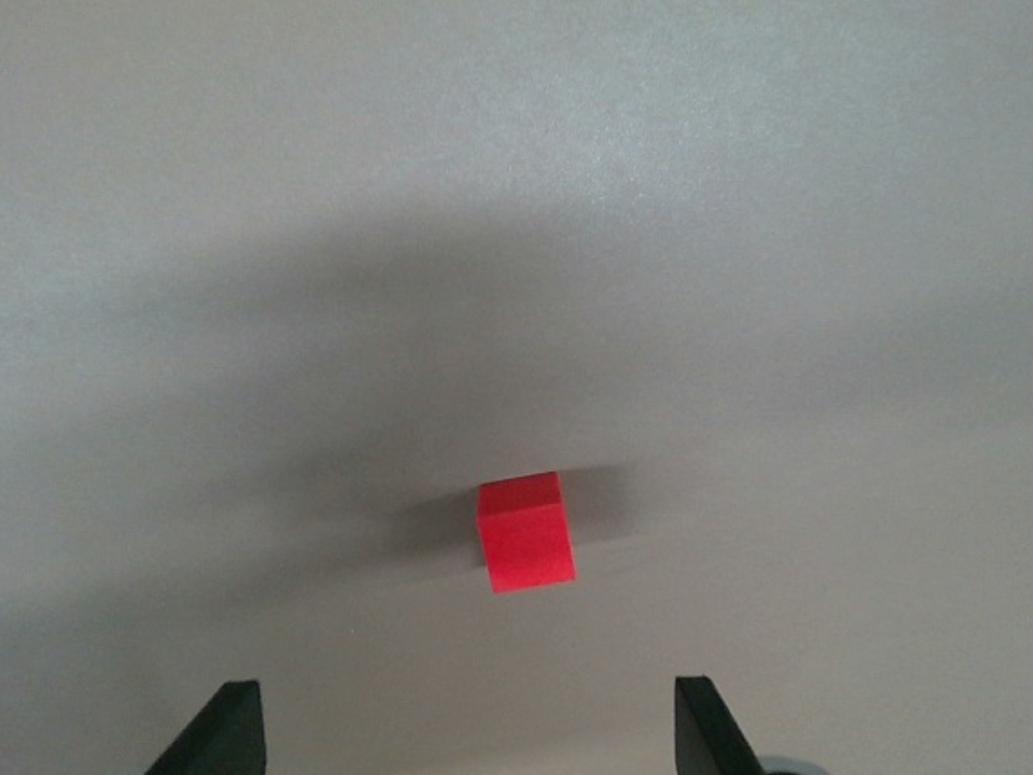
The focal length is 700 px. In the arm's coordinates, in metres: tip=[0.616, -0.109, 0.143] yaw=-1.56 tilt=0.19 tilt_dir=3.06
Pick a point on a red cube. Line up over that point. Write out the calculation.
Red cube: pixel (522, 524)
Going straight down, the gripper lands at: (494, 469)
Gap right in the picture ≈ 0.012 m
Gap up in the picture ≈ -0.011 m
Picture right, in the arm's axes = (cos(yaw), sin(yaw)) = (cos(-1.56), sin(-1.56)) = (0.011, -1.000)
Picture up, in the arm's axes = (-sin(yaw), cos(yaw)) = (1.000, 0.011)
Move = gap right × picture right + gap up × picture up = 0.012 × (0.011, -1.000) + (-0.011) × (1.000, 0.011) = (-0.011, -0.012) m
New position = tip + move = (0.616, -0.109) + (-0.011, -0.012) = (0.605, -0.121) m
Length of the move = √((-0.011)² + (-0.012)²) = 0.016 m
Lined up before the move (within 0.02 m)? 0.016 < 0.02, so yes
